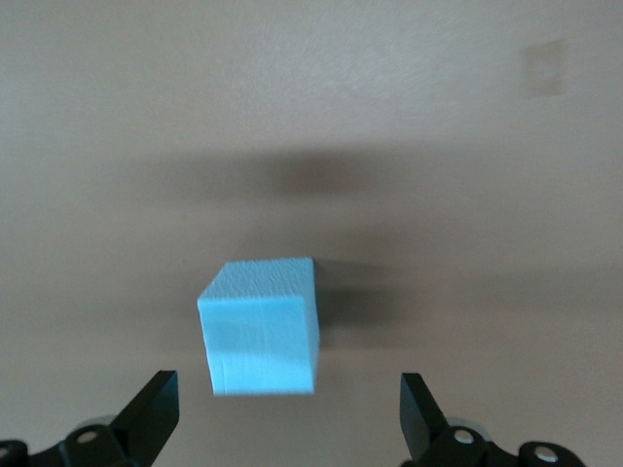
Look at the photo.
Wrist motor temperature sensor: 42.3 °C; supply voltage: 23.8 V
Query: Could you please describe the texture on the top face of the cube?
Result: The top face has fine, wavy ridges across it.
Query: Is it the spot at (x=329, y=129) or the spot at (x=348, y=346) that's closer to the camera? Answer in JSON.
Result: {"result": "spot at (x=329, y=129)"}
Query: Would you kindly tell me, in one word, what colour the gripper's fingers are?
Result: Black
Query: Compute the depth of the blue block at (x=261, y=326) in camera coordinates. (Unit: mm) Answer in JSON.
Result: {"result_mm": 212}
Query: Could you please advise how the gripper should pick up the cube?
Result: Grip it gently by opposite sides.
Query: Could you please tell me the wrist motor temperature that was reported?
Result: 42.3 °C
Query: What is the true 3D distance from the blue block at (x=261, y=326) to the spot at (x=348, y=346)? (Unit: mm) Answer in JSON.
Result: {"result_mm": 95}
